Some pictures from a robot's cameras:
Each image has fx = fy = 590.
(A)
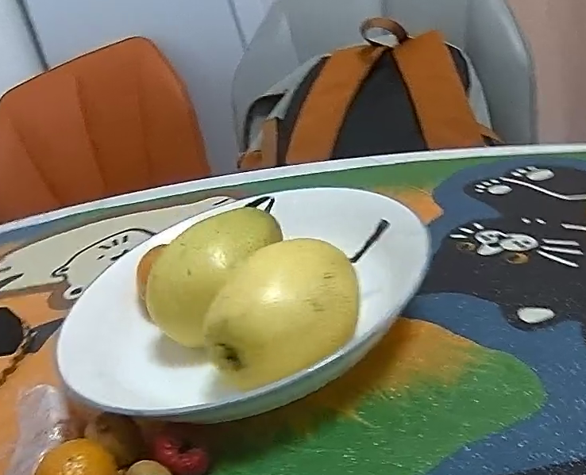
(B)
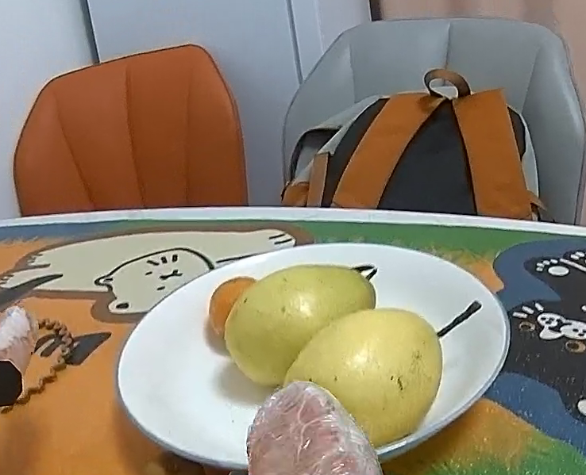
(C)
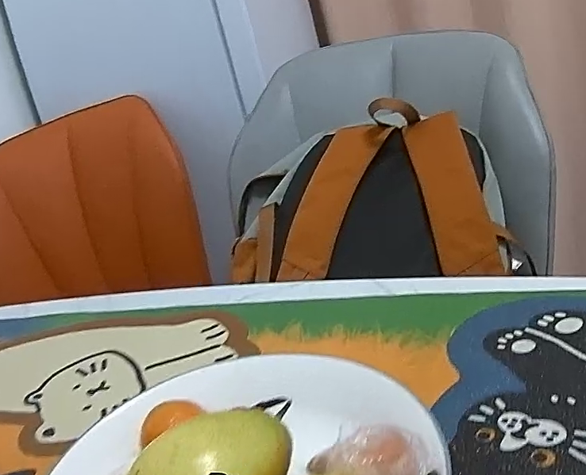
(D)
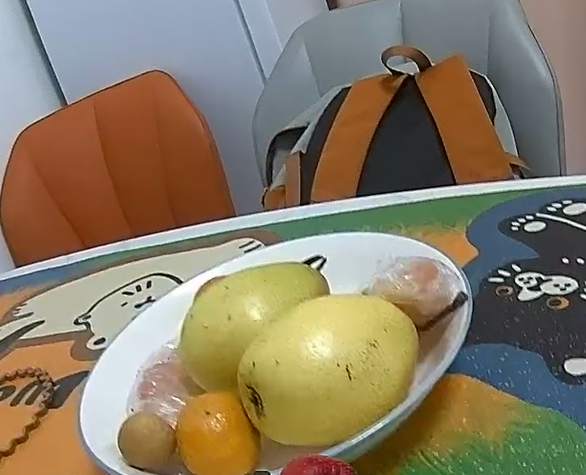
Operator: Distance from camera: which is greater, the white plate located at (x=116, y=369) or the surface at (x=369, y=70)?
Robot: surface at (x=369, y=70)
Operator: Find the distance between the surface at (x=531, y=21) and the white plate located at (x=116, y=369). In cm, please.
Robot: 135.7
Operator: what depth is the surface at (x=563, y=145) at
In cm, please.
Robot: 70.5
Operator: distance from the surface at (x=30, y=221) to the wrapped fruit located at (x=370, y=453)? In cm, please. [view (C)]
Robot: 104.8
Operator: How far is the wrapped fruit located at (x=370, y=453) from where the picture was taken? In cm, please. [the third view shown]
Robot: 21.6
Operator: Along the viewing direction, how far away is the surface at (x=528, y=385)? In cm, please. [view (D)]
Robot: 25.1
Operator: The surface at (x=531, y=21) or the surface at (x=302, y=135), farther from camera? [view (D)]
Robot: surface at (x=531, y=21)
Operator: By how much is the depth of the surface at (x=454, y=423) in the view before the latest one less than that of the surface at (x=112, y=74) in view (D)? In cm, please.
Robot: 91.8
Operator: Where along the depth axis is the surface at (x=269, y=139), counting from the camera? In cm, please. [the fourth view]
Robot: 91.5
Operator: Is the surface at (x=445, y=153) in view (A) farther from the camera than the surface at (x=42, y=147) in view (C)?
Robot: nope
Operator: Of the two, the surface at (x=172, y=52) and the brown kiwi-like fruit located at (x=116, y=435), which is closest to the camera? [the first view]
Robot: brown kiwi-like fruit located at (x=116, y=435)
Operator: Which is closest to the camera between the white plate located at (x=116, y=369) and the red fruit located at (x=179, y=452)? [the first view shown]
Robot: red fruit
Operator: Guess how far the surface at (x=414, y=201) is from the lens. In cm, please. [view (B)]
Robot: 73.4
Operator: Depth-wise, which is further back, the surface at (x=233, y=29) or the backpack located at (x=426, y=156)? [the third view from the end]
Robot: surface at (x=233, y=29)
